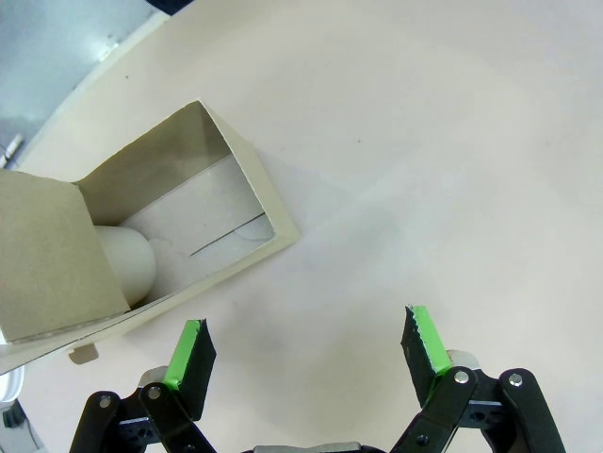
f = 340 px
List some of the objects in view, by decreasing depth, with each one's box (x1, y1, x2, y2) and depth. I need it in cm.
1. cardboard box: [0, 102, 299, 374]; 25.3 cm
2. white round object: [95, 226, 156, 307]; 22.0 cm

